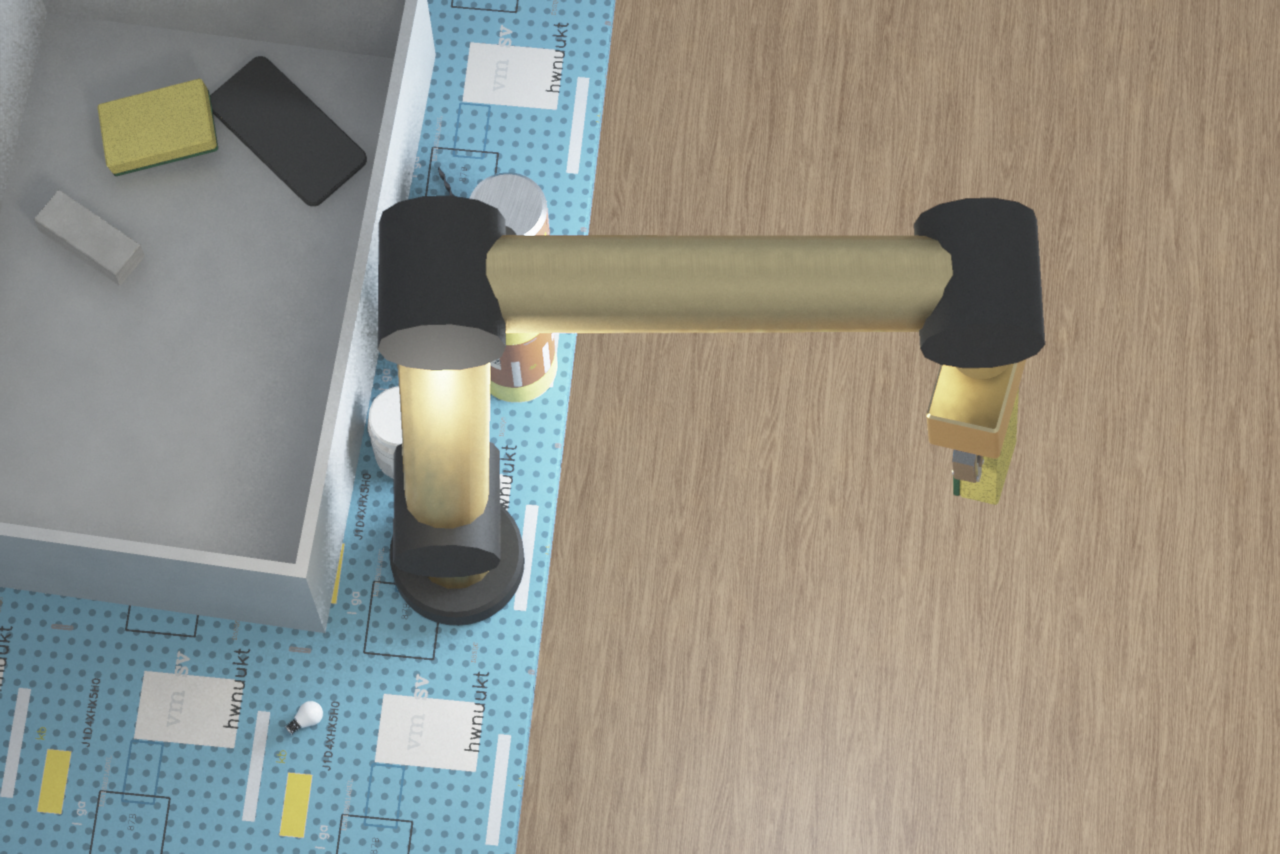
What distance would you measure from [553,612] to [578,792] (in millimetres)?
225

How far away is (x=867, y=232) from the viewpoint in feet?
13.931

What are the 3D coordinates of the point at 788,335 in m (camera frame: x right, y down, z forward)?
(0.184, -0.114, 4.200)

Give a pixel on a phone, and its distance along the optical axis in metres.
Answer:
[287, 131], 3.298 metres

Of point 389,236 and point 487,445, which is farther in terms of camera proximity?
point 487,445

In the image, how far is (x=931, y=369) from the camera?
418.2 cm

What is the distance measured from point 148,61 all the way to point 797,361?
1126 mm

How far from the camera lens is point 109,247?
10.613 feet

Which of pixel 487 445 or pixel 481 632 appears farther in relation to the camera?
pixel 481 632

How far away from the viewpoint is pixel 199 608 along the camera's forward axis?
3121 millimetres

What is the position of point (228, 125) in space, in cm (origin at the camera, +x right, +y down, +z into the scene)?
(-40.1, -29.4, 330.2)

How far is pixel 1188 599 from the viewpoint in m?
4.077

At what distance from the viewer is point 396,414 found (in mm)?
3101

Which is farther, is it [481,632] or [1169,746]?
[1169,746]

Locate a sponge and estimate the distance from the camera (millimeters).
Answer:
(157, 127), 3272 millimeters

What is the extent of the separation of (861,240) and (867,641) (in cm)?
156.9

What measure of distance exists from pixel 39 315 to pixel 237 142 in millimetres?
257

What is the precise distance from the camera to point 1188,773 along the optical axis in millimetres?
4003

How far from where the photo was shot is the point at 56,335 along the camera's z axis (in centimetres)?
323.7
